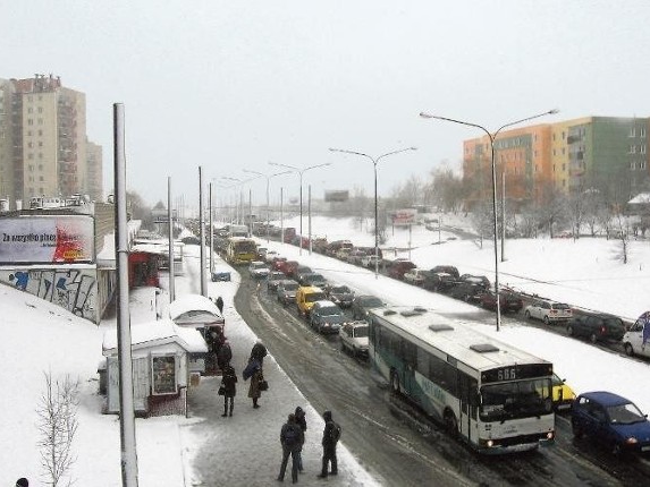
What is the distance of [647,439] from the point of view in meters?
15.7

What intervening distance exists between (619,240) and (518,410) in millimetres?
41714

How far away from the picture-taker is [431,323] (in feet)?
69.7

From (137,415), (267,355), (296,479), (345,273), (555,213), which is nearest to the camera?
(296,479)

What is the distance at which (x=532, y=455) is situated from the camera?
1634cm

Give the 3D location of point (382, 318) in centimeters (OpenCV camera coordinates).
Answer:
(195, 254, 2319)

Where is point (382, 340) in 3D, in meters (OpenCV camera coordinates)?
(1.93, 3.24, 23.03)

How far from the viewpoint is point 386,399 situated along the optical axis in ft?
70.8

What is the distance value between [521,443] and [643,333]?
39.3 ft

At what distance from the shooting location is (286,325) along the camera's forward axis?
34970 millimetres

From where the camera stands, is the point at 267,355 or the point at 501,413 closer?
the point at 501,413

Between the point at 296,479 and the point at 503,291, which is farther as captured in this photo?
the point at 503,291

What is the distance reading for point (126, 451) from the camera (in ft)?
30.4

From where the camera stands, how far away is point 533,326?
33.0m

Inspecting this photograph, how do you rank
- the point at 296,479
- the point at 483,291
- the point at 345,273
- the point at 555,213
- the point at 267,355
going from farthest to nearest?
the point at 555,213, the point at 345,273, the point at 483,291, the point at 267,355, the point at 296,479

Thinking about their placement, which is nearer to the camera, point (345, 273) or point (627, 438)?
point (627, 438)

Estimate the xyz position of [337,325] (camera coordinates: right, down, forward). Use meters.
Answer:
(0.58, 3.84, 32.16)

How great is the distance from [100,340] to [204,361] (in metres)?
5.53

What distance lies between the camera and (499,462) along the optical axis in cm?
1593

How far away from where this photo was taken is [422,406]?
1945 cm

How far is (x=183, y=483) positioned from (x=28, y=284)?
19292 mm

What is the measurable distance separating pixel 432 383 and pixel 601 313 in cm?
2173

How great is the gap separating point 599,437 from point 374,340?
8.99 m
